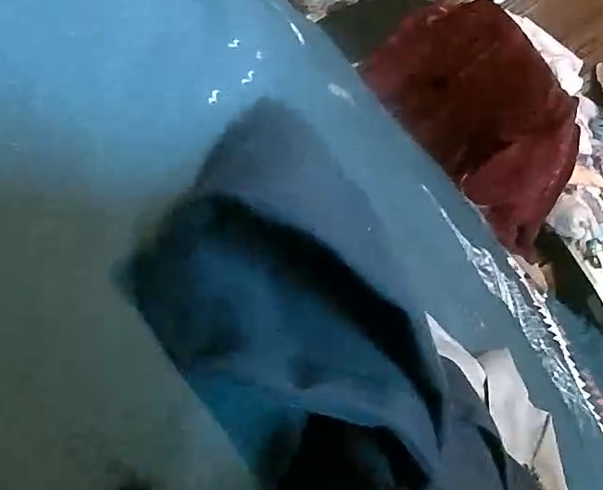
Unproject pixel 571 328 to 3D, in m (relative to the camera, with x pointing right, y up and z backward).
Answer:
(0.609, -0.160, -1.179)

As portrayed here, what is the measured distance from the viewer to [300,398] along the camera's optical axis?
0.15 m

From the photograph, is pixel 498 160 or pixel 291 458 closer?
pixel 291 458

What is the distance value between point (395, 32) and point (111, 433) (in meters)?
1.38

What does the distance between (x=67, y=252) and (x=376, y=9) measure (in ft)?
4.95

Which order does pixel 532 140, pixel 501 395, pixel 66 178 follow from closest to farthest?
pixel 66 178 < pixel 501 395 < pixel 532 140

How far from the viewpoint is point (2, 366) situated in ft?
0.36

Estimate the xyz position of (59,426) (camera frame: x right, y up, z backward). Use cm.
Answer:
(-5.2, -3.7, -11.1)

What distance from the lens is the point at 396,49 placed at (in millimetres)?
1338

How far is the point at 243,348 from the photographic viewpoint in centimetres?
15.8

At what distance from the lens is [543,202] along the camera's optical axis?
1.34 meters

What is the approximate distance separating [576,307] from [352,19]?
36.59 inches

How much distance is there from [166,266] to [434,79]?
128.7 centimetres

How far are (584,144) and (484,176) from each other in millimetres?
375

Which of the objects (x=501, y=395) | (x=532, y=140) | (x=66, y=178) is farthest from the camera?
(x=532, y=140)

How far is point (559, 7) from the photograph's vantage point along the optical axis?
1815 millimetres

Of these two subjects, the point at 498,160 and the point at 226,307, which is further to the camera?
the point at 498,160

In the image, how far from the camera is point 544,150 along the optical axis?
4.284 ft

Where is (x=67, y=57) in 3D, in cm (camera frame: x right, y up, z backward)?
(-8.7, 7.6, -19.9)

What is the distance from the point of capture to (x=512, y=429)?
40.6cm

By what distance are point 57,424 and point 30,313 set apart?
1.13 inches

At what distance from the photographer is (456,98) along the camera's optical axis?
133.0 centimetres
